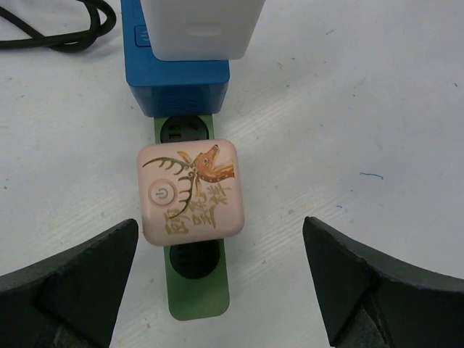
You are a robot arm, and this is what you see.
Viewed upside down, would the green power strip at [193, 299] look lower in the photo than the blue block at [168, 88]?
no
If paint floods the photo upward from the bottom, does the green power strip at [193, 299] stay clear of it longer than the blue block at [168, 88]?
no
